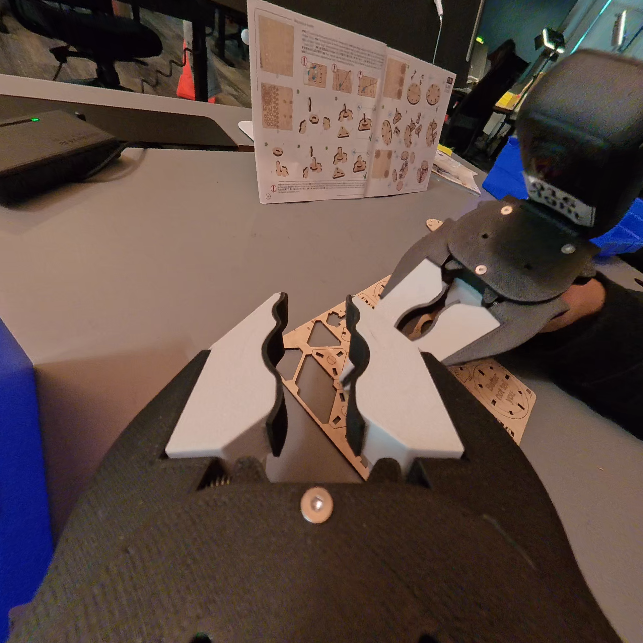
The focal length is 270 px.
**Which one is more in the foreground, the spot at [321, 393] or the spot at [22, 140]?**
spot at [321, 393]

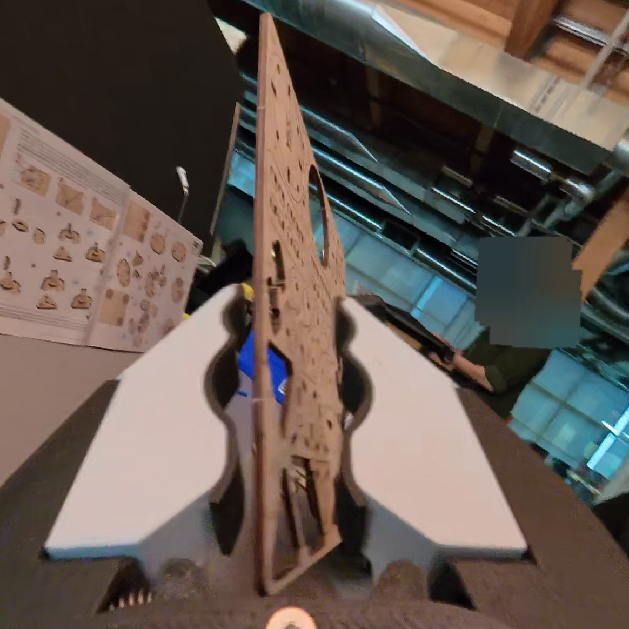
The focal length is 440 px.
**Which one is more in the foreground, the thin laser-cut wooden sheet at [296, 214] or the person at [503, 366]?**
thin laser-cut wooden sheet

